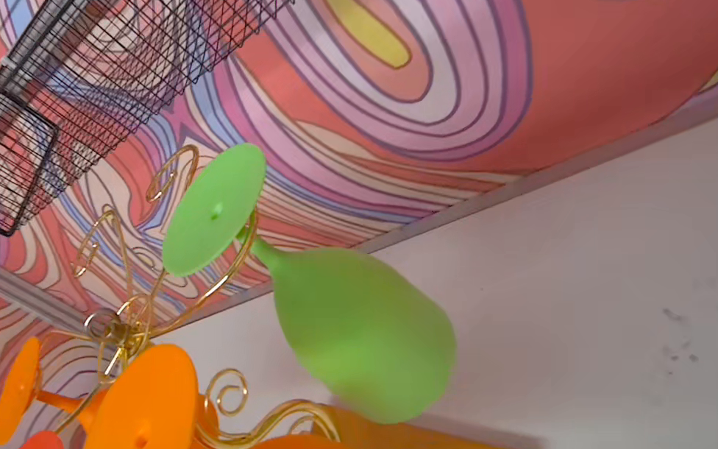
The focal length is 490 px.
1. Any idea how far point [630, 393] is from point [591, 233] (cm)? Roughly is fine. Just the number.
14
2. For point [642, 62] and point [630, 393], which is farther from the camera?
point [642, 62]
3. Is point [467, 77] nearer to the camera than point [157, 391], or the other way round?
point [157, 391]
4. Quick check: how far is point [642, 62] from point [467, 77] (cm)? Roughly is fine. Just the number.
14
